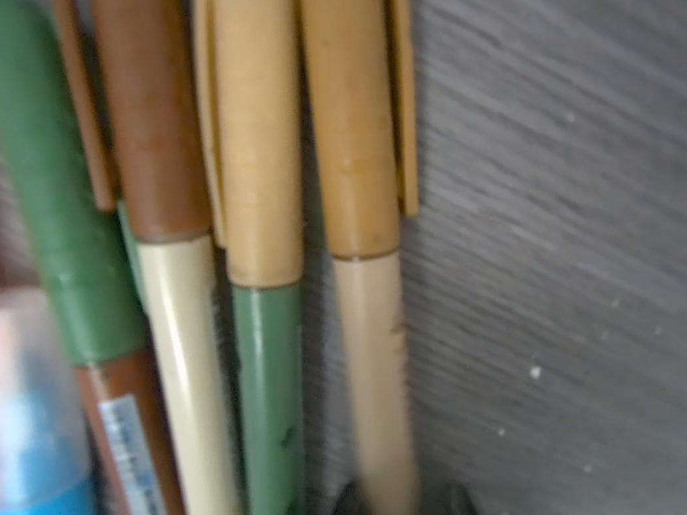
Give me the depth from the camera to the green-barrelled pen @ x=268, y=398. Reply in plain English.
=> About 8.4 centimeters.
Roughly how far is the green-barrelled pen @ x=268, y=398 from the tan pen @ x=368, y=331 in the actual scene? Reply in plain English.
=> Estimated: 2.2 centimeters.
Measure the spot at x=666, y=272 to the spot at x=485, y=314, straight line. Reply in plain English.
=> About 3.7 centimeters.
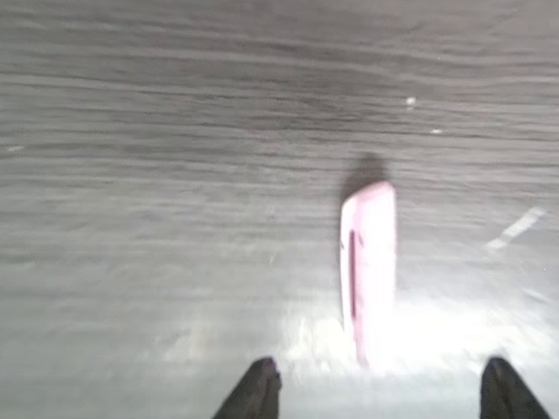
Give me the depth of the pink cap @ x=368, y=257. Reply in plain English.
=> About 13.7 centimeters.
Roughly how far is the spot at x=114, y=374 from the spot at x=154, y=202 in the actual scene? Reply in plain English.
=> Estimated: 5.8 centimeters.
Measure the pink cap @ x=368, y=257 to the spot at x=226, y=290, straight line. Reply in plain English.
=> About 4.9 centimeters.
